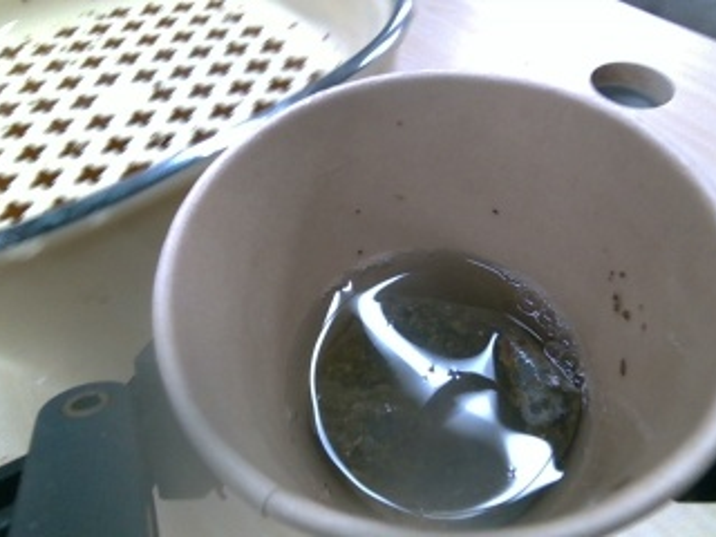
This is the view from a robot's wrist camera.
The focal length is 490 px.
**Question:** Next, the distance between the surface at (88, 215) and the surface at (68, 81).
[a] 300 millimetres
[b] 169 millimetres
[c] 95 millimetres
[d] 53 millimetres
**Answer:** c

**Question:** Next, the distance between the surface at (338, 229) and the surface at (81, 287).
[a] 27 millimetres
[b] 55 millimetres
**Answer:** b

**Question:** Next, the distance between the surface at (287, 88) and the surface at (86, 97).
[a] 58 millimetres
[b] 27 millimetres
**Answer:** a

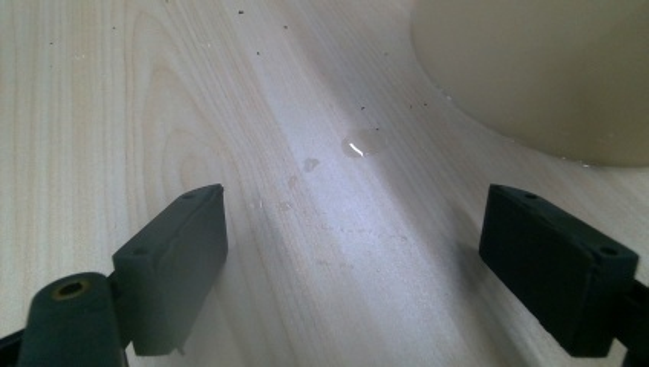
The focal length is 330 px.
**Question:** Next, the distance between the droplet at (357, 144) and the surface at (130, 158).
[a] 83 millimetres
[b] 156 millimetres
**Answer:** a

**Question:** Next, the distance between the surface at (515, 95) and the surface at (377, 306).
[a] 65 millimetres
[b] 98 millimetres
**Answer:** b

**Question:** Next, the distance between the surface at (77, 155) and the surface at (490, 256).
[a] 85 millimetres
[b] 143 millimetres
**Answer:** b

